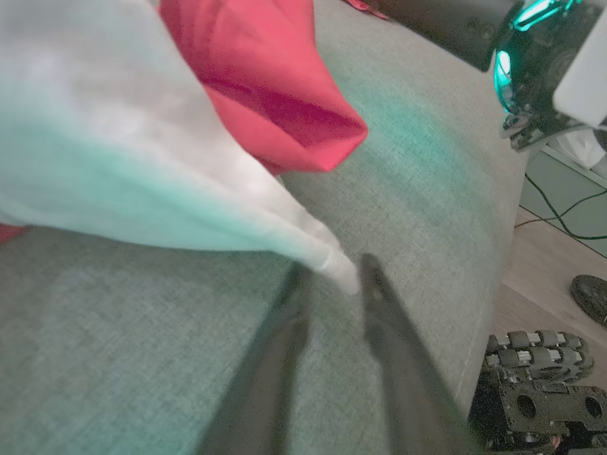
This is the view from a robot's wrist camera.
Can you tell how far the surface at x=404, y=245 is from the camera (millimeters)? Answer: 159
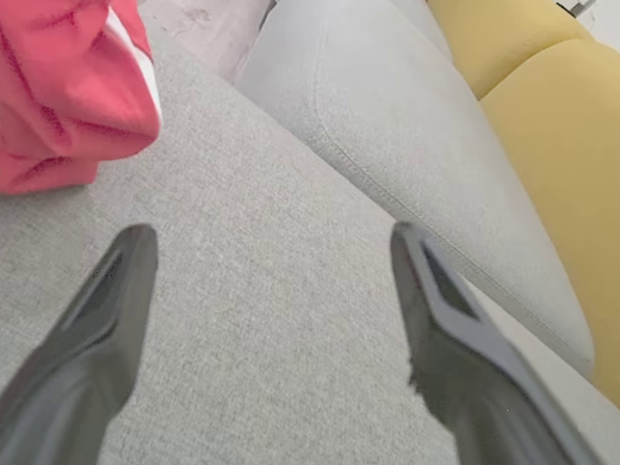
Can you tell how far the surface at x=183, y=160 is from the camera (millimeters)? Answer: 308
